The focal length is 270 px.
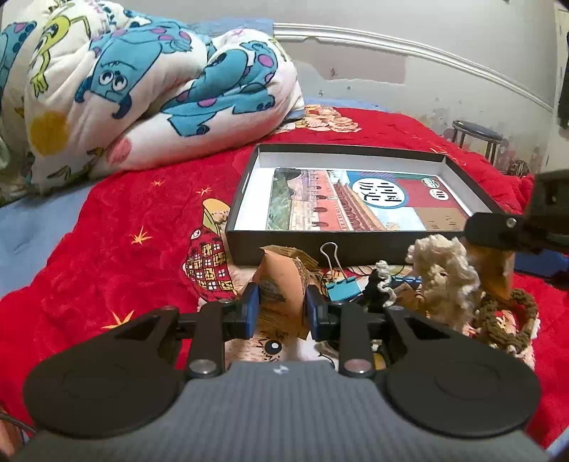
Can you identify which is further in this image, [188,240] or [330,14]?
[330,14]

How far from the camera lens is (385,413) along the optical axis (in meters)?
0.042

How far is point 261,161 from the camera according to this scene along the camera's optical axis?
40.3 centimetres

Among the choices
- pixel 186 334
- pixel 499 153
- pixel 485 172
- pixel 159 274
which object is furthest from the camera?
pixel 499 153

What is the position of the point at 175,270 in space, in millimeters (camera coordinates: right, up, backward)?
(-98, -42, -230)

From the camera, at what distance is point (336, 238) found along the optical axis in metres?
0.220

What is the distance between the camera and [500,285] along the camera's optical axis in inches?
4.17

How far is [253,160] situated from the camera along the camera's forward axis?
1.197ft

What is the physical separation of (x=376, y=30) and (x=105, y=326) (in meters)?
1.527

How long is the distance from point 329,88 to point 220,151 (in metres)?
0.969

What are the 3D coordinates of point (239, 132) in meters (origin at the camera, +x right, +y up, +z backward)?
(-0.078, 0.174, -0.471)

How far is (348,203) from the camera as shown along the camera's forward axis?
32.0 cm

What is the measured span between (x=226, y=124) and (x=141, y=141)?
15.9 centimetres

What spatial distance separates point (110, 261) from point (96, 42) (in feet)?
1.429

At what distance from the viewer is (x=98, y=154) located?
0.399 meters

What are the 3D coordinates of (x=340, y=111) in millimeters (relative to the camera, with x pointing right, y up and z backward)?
(186, 361, -766)

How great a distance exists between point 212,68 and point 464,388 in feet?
1.769

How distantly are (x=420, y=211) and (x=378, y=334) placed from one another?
10.33 inches

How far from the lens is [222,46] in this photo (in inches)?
19.35

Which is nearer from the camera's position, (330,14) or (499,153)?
(330,14)

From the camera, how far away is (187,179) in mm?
383

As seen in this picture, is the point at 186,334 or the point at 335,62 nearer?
the point at 186,334

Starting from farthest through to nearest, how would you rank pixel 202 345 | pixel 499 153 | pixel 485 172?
pixel 499 153, pixel 485 172, pixel 202 345
